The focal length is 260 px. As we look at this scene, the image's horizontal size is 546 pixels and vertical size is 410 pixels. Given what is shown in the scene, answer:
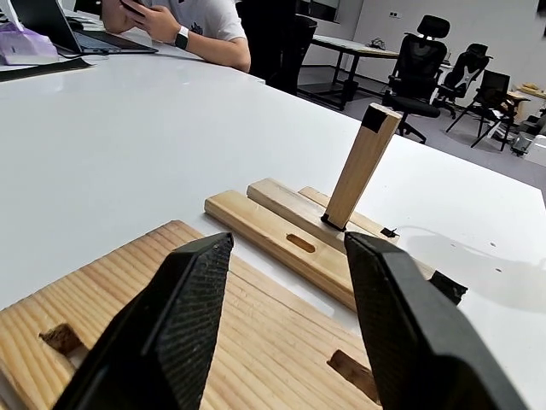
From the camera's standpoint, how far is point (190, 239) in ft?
0.701

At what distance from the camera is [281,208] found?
287 mm

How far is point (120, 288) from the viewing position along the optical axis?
0.170 metres

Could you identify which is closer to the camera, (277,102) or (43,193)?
(43,193)

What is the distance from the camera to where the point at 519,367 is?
0.682ft

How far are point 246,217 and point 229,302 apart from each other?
105 mm

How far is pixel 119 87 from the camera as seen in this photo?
0.546 metres

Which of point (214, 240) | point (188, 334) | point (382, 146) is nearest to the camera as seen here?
point (188, 334)

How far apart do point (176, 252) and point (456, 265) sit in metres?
0.321

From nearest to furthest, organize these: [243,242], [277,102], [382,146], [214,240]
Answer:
[214,240] < [382,146] < [243,242] < [277,102]

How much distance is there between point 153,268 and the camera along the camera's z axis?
0.186 m

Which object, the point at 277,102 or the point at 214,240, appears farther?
the point at 277,102

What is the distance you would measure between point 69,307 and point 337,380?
0.164 metres

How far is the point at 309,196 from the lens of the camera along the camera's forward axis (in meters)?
0.328

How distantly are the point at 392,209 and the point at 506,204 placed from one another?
242 mm

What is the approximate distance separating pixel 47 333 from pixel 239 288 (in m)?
0.109

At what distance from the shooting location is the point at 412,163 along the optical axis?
515 mm

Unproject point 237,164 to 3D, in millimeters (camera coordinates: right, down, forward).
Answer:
(-66, -86, 384)

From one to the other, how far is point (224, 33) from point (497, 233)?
39.03 inches

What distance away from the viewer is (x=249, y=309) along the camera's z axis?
0.174m

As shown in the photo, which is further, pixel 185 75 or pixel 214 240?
pixel 185 75

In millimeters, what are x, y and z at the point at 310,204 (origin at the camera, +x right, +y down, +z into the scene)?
(34, -20, 297)

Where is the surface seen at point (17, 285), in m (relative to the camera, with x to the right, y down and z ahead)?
(-0.194, 0.046, 0.188)
